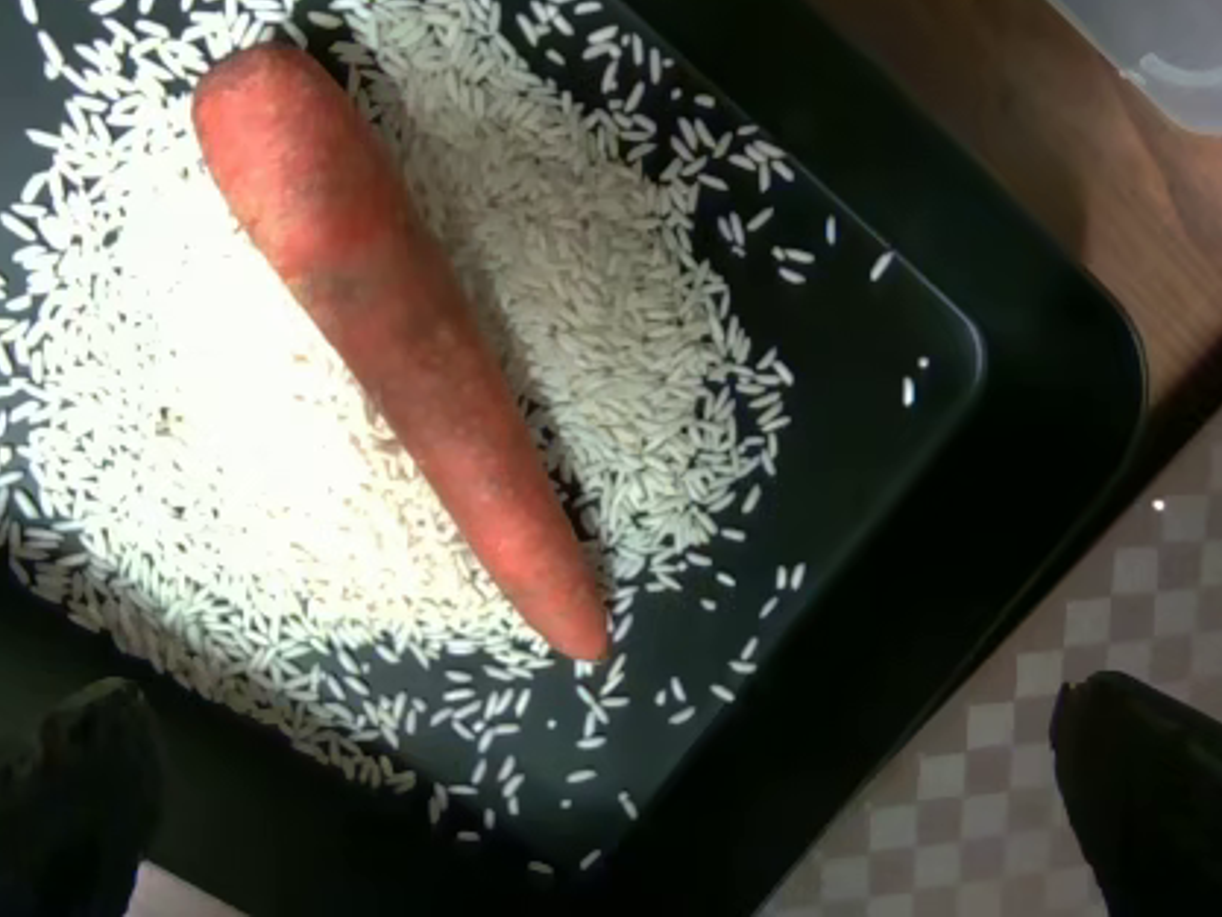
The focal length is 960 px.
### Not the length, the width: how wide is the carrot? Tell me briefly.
To fit around the carrot, the fingers should spread 2.3 centimetres.

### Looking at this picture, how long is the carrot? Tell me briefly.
Along its longest axis, the carrot measures 12.7 centimetres.

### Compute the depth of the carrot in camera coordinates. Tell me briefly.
From the lens, the carrot is about 15.8 centimetres away.

